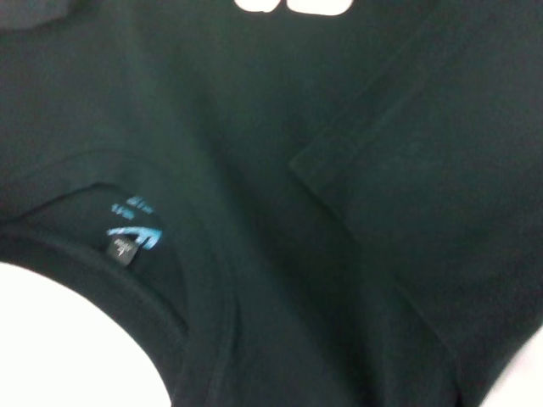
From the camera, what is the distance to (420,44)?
232 mm

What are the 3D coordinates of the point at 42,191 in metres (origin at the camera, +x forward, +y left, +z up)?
(0.325, 0.147, 0.009)

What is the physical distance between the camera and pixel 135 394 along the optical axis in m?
0.263

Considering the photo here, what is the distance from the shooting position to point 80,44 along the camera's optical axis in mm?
336

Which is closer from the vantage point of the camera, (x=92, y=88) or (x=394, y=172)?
(x=394, y=172)

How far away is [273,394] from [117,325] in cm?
9.9

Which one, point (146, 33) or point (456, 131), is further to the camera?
point (146, 33)

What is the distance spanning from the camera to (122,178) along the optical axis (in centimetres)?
29.7

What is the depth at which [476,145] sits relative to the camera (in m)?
0.213

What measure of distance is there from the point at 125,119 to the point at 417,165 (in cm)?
17.5

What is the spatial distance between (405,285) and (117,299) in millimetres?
156

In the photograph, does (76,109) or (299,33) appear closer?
(299,33)

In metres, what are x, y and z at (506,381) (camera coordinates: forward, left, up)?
(0.193, -0.086, -0.065)

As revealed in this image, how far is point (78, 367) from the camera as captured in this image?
28.4 centimetres

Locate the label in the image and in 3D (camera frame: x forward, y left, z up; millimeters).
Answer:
(124, 248), at (286, 84, -24)

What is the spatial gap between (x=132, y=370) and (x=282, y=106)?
0.156 meters

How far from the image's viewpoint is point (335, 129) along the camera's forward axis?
0.243 meters

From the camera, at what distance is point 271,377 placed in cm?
23.1
